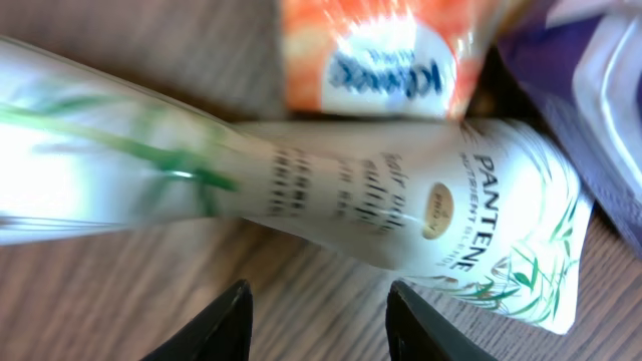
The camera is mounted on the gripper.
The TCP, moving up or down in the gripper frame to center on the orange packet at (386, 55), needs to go 2.6 inches up.
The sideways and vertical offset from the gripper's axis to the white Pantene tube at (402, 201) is 0.9 inches to the right and 1.2 inches up.
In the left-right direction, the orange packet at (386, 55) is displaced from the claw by 0.7 inches to the right.
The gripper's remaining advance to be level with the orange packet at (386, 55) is 1.0 inches.
